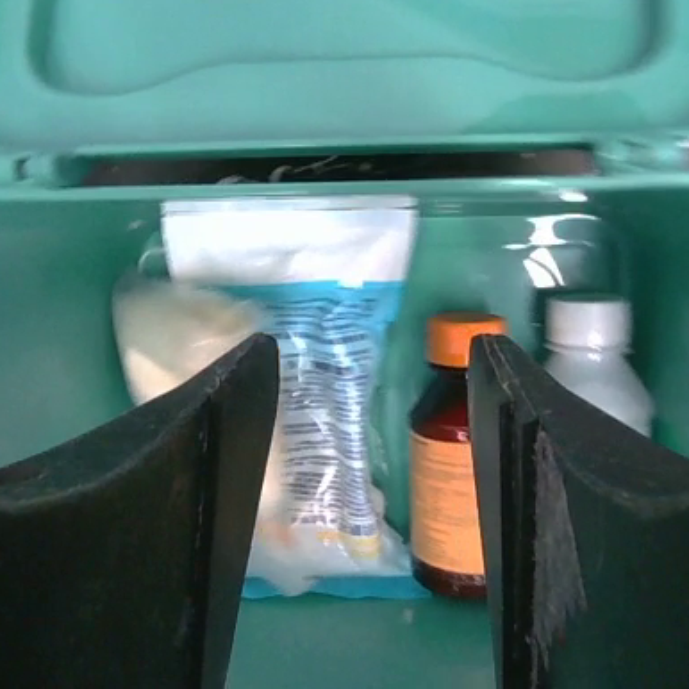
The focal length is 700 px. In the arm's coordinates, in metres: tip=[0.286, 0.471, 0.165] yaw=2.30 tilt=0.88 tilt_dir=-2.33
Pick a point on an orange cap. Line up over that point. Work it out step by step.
Orange cap: at (454, 331)
Where the gripper would land: (411, 307)
Error right in the picture ≈ 0.017 m
Error up in the picture ≈ -0.006 m
Picture right, in the arm's axes = (cos(yaw), sin(yaw)) = (cos(2.30), sin(2.30)) = (-0.666, 0.746)
Picture up, in the arm's axes = (-sin(yaw), cos(yaw)) = (-0.746, -0.666)
Move = error right × picture right + error up × picture up = 0.017 × (-0.666, 0.746) + (-0.006) × (-0.746, -0.666) = (-0.007, 0.017) m
Goal = tip + move = (0.286, 0.471) + (-0.007, 0.017) = (0.279, 0.488) m
Distance to move = √((-0.007)² + 0.017²) = 0.018 m
Already lined up (within 0.02 m)? 0.018 < 0.02, so yes
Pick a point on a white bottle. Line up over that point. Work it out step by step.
White bottle: at (589, 327)
Where the gripper would land: (411, 307)
Error right in the picture ≈ 0.065 m
Error up in the picture ≈ -0.005 m
Picture right, in the arm's axes = (cos(yaw), sin(yaw)) = (cos(2.30), sin(2.30)) = (-0.666, 0.746)
Picture up, in the arm's axes = (-sin(yaw), cos(yaw)) = (-0.746, -0.666)
Move = error right × picture right + error up × picture up = 0.065 × (-0.666, 0.746) + (-0.005) × (-0.746, -0.666) = (-0.040, 0.052) m
Goal = tip + move = (0.286, 0.471) + (-0.040, 0.052) = (0.246, 0.523) m
Distance to move = √((-0.040)² + 0.052²) = 0.066 m
Already lined up (within 0.02 m)? 0.066 ≥ 0.02, so no
